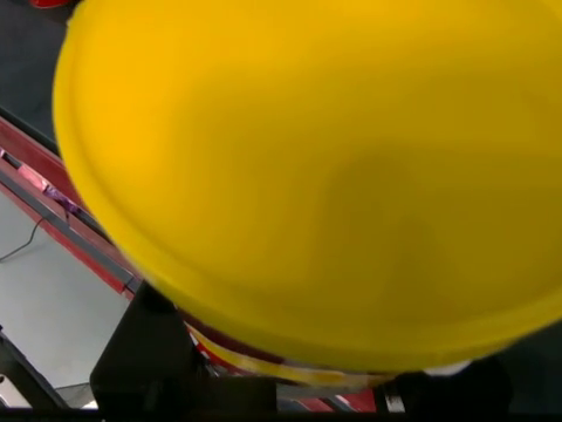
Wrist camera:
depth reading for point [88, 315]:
1.22 m
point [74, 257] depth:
1.31 m
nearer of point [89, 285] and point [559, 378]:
Point [559, 378]
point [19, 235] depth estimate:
1.36 m
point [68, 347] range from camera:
1.19 m
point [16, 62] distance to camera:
0.43 m
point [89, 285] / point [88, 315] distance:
0.10 m
